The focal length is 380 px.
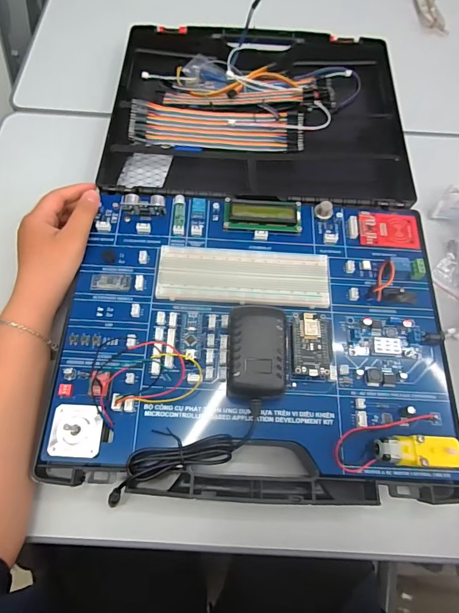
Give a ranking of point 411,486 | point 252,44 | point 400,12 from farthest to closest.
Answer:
point 400,12, point 252,44, point 411,486

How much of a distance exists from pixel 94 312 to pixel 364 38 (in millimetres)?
525

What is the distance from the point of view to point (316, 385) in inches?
13.29

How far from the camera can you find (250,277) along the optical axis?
36.9 centimetres

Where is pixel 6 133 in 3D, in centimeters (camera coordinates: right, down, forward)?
(-28.5, -22.0, 48.5)

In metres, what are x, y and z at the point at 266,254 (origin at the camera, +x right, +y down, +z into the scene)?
(0.036, -0.051, 0.382)

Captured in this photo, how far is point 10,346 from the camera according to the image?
325 mm

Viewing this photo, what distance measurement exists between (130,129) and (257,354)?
32.9 centimetres

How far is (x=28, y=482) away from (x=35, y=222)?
233 millimetres

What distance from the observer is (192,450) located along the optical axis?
0.300 m

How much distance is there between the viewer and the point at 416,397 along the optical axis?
1.106ft

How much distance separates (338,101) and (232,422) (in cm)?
44.9

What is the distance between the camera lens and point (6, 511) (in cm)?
28.8

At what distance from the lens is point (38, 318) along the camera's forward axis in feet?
1.128

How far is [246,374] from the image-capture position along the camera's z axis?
309 mm

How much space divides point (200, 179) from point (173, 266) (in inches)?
5.81

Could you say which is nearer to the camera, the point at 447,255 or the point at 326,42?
the point at 447,255

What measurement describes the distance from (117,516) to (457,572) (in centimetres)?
87.4

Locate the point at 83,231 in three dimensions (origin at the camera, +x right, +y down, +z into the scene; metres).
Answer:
(-0.143, -0.072, 0.369)

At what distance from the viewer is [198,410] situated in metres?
0.325

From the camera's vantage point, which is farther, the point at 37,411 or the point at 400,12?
the point at 400,12

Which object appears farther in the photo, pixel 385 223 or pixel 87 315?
pixel 385 223

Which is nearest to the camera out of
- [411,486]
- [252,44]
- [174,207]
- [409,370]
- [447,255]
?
[411,486]
